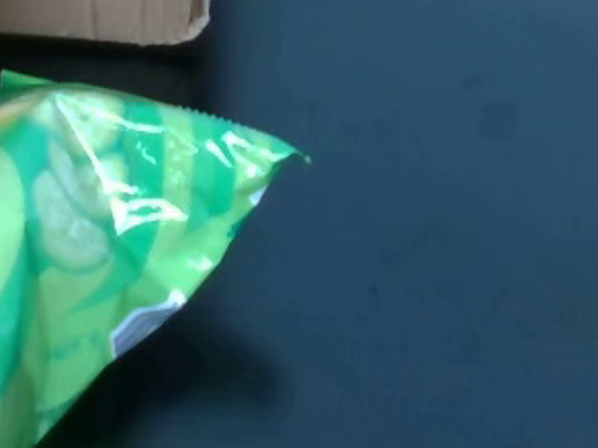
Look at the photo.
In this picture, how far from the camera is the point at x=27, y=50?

About 19.4 inches.

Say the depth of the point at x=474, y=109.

About 18.6 inches.

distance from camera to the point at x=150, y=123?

About 14.4 inches.

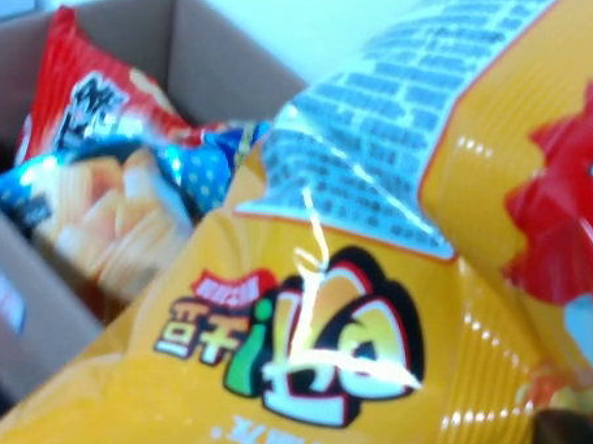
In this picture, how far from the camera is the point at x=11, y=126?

About 21.0 inches.

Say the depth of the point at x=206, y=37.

About 23.2 inches.

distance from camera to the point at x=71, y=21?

About 19.8 inches.

